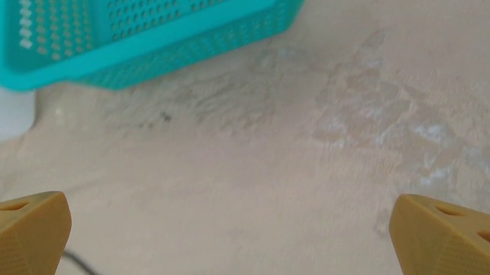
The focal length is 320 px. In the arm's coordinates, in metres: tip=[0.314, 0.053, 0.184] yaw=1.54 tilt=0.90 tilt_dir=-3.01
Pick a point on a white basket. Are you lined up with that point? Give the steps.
White basket: at (2, 114)
Spot straight below the gripper: (274, 223)
Offset right in the picture ≈ -0.222 m
Offset up in the picture ≈ 0.084 m
Picture right, in the arm's axes = (cos(yaw), sin(yaw)) = (cos(1.54), sin(1.54)) = (0.031, 1.000)
Picture up, in the arm's axes = (-sin(yaw), cos(yaw)) = (-1.000, 0.031)
Move = offset right × picture right + offset up × picture up = -0.222 × (0.031, 1.000) + 0.084 × (-1.000, 0.031) = (-0.091, -0.219) m
Goal = tip + move = (0.314, 0.053) + (-0.091, -0.219) = (0.223, -0.166) m
Length of the move = √((-0.091)² + (-0.219)²) = 0.237 m
Lined up (within 0.02 m)? 0.237 ≥ 0.02, so no
